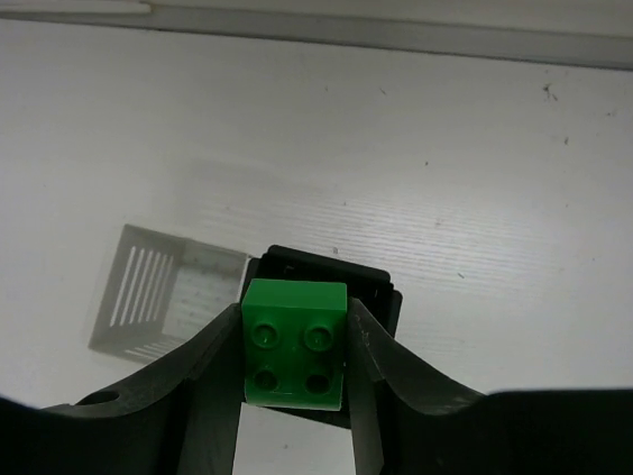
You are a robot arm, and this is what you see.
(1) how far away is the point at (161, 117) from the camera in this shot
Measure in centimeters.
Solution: 37.0 cm
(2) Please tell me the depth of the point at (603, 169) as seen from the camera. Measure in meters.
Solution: 0.347 m
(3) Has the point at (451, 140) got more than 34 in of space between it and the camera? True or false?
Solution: false
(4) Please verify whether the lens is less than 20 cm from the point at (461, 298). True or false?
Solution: false
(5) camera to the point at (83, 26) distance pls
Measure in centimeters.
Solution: 38.6 cm
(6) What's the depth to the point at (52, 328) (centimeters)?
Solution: 35.1 cm
